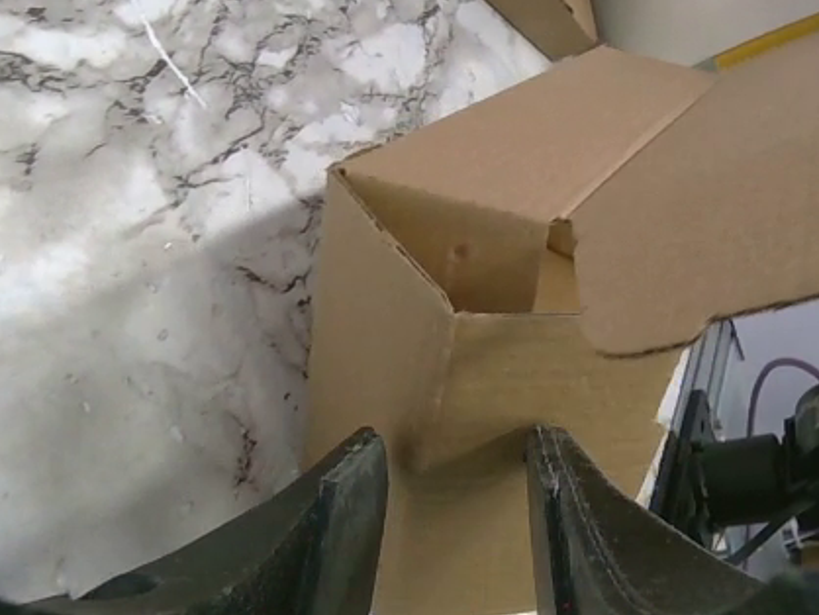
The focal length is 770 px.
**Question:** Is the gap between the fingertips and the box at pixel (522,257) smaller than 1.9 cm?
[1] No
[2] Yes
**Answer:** 1

